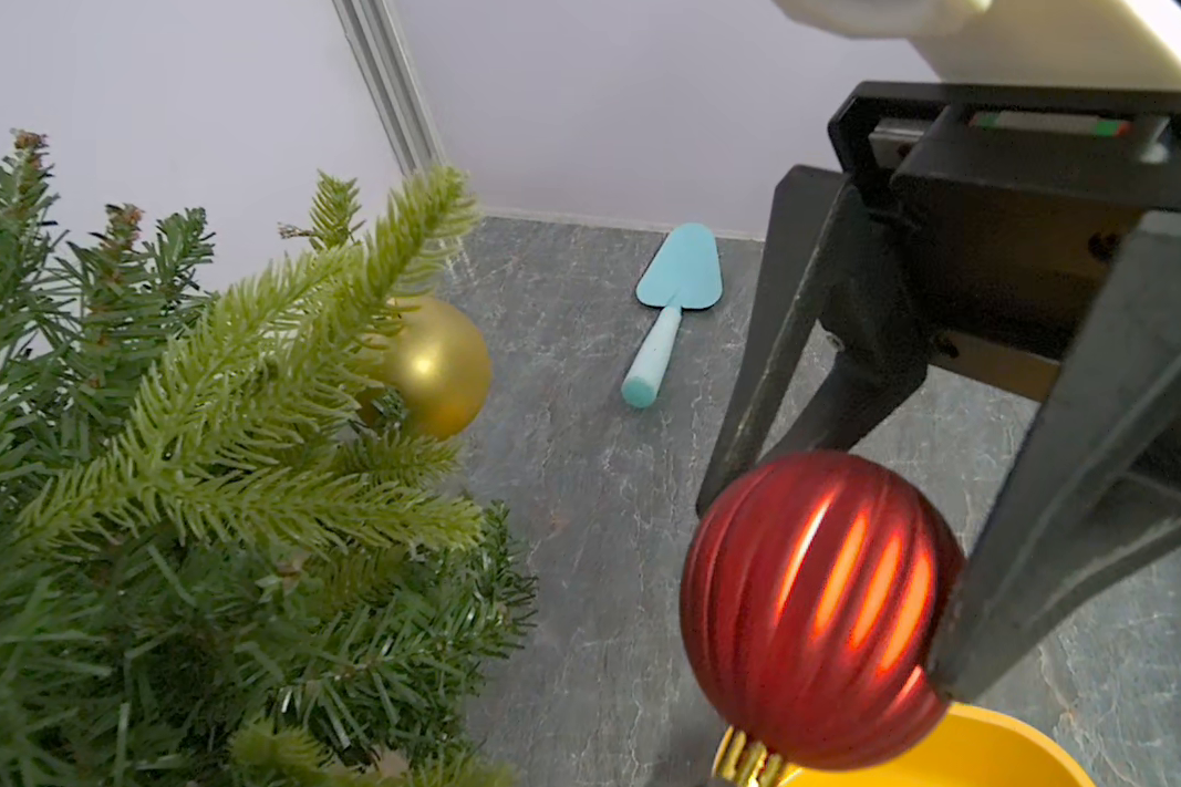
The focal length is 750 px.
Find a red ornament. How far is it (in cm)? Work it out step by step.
Position in the image: (821, 563)
Edges: (681, 594), (935, 622)
Span in pixels = sqrt((935 - 681)^2 + (622 - 594)^2) = 256 px
Real span: about 4.1 cm
Depth = focal length * real span / span in pixels = 750 * 4.1 / 256 = 12.0 cm
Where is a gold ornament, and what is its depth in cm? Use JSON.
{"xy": [437, 370], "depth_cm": 29.2}
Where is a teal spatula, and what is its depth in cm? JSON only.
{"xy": [681, 282], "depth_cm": 63.6}
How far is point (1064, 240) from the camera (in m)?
0.127
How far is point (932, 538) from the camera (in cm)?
12.1
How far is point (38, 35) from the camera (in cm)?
47.4
